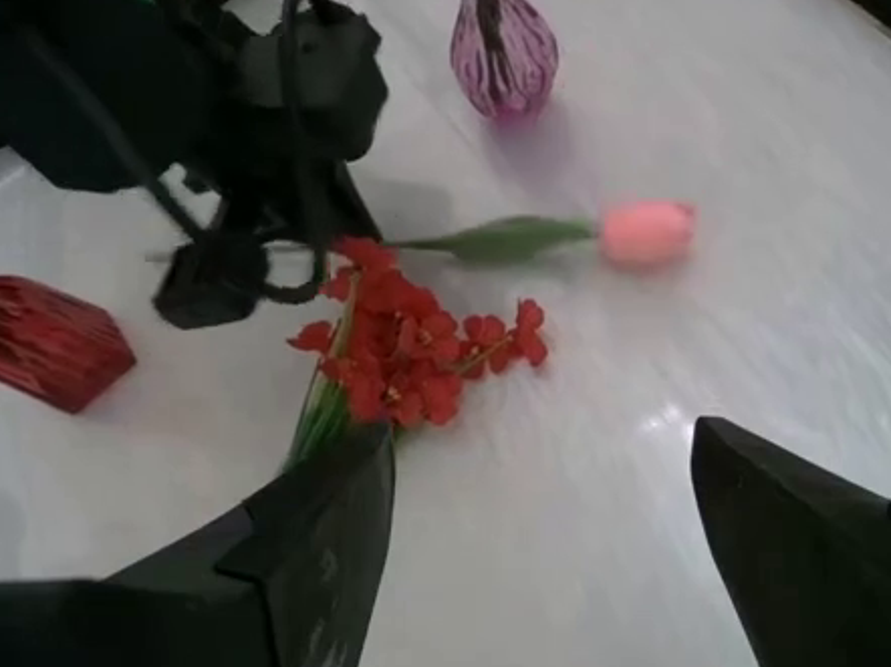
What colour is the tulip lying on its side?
Pink
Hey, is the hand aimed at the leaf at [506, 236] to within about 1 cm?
No
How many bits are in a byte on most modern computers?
Eight bits
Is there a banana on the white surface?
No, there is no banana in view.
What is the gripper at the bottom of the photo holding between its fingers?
Nothing
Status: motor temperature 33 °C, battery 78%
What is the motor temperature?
The motor temperature is 33 °C.
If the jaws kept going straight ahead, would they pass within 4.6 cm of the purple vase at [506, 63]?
No
